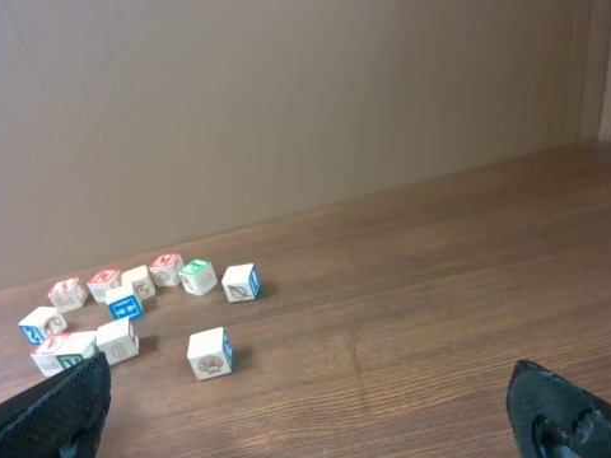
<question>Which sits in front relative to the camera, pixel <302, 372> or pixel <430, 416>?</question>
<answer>pixel <430, 416></answer>
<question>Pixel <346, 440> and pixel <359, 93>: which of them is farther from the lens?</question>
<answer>pixel <359, 93></answer>
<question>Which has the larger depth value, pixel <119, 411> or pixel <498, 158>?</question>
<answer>pixel <498, 158></answer>
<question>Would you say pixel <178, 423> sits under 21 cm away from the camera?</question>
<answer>nope</answer>
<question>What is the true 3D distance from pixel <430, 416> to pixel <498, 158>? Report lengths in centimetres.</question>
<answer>48.8 cm</answer>
